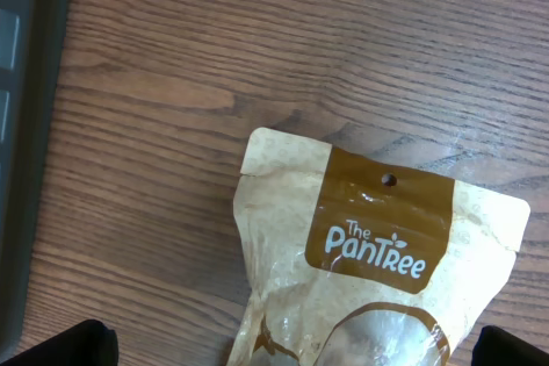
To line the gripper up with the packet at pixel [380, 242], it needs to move 0.04 meters to the right.
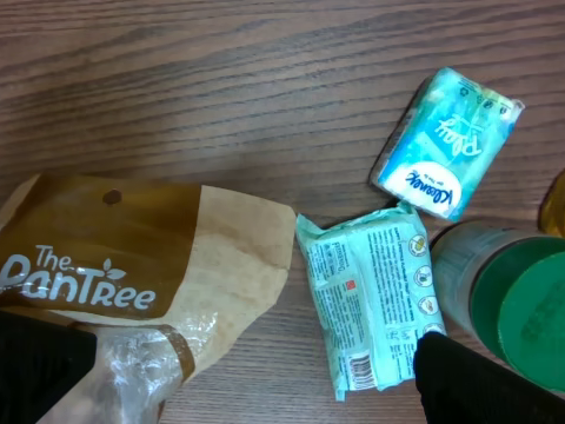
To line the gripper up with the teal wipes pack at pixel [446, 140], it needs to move 0.12 meters to the right.
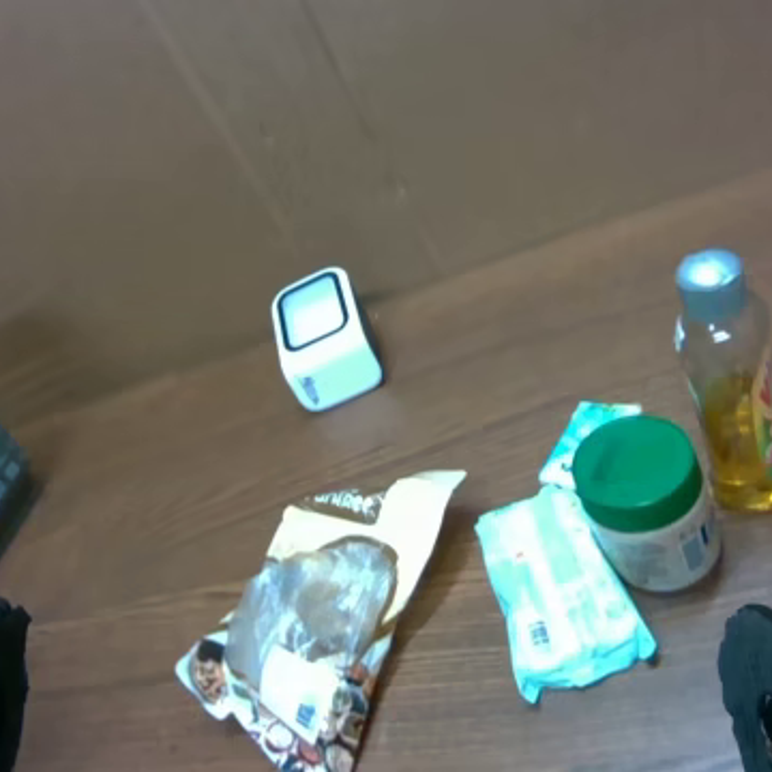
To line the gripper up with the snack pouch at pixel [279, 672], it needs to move 0.07 meters to the left.
